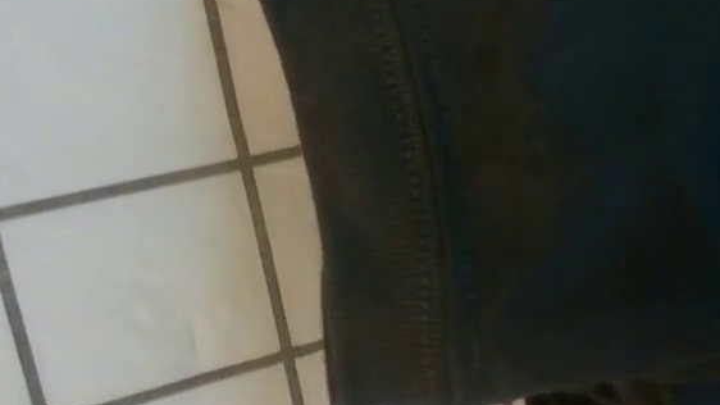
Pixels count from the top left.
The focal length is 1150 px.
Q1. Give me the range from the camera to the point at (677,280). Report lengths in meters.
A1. 0.228 meters.

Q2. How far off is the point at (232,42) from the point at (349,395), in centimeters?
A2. About 7.2 centimeters, straight-line.

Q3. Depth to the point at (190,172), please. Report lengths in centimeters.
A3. The camera is 22.7 centimeters from the point at (190,172).

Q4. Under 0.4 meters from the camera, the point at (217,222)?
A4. yes

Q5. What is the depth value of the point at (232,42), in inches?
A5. 9.0 inches from the camera.

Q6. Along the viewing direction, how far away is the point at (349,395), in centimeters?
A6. I'd estimate 22.4 centimeters.

